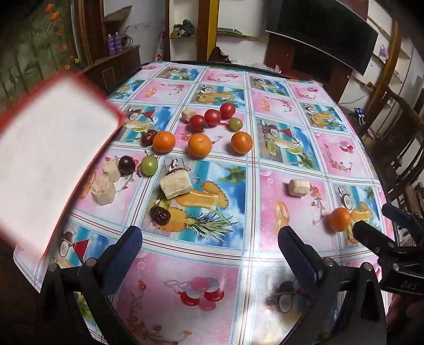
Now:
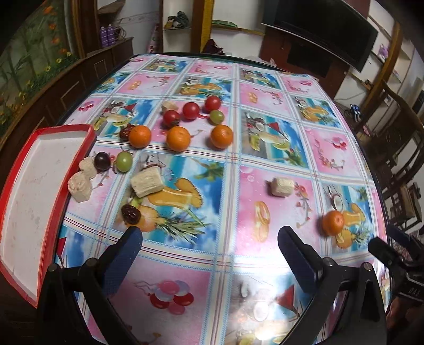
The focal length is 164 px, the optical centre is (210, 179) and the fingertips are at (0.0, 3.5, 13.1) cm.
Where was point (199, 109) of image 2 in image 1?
[220, 117]
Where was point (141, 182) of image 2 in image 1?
[171, 184]
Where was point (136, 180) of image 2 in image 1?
[165, 182]
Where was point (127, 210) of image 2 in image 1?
[157, 211]
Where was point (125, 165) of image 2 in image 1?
[151, 169]
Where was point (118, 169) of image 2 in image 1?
[143, 172]
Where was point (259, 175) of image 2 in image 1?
[277, 178]
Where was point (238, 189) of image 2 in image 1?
[260, 190]
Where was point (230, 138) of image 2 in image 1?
[251, 144]
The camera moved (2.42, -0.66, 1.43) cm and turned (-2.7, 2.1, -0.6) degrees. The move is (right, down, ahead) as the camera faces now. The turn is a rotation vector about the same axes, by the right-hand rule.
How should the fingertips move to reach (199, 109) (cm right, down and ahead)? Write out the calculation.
Match in image 1: (220, 117)
Lens distortion: too large to triangulate
Depth by eye ≈ 25.7 cm
Right of the camera ≈ -1.8 cm
Down from the camera ≈ -11.7 cm
Offset = (right, down, depth) - fingertips = (-1.8, -11.7, 25.7) - (0.0, 3.5, 13.1) = (-1.8, -15.2, 12.6) cm
Between the fingers? no
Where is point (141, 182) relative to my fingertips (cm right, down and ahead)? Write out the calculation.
Match in image 1: (171, 184)
Lens distortion: too large to triangulate
Depth by eye ≈ 17.1 cm
Right of the camera ≈ -7.6 cm
Down from the camera ≈ 0.4 cm
Offset = (right, down, depth) - fingertips = (-7.6, 0.4, 17.1) - (0.0, 3.5, 13.1) = (-7.6, -3.1, 4.0) cm
Between the fingers? no
